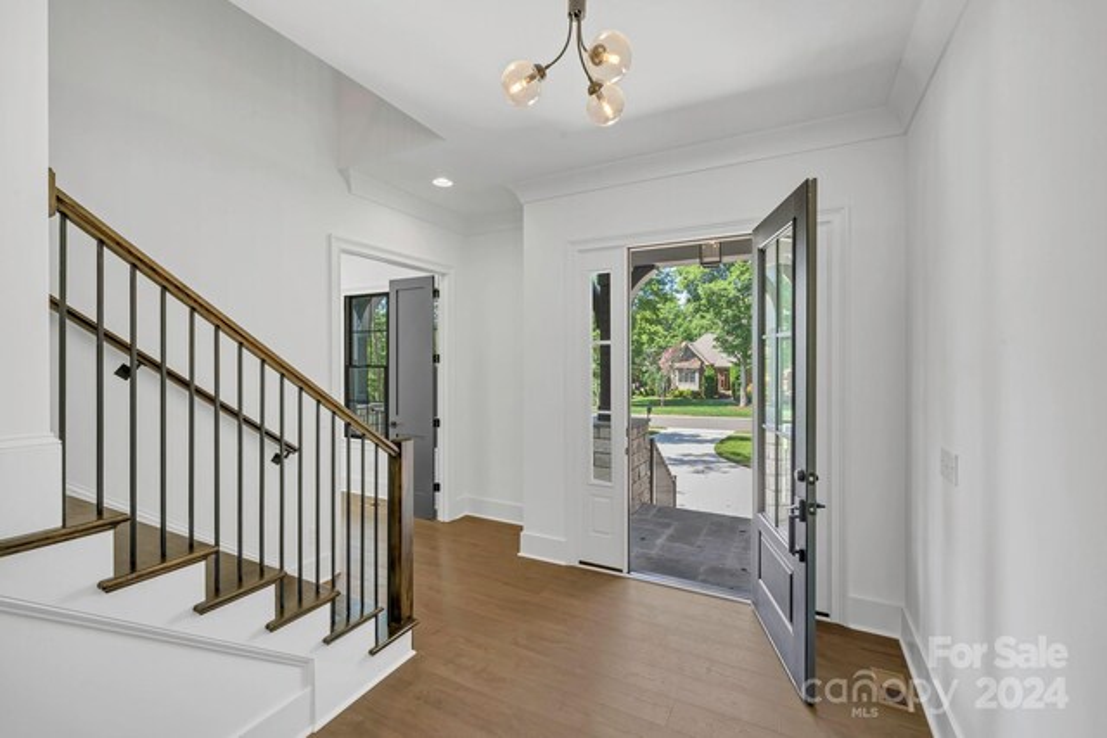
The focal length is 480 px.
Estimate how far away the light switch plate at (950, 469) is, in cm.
186.4
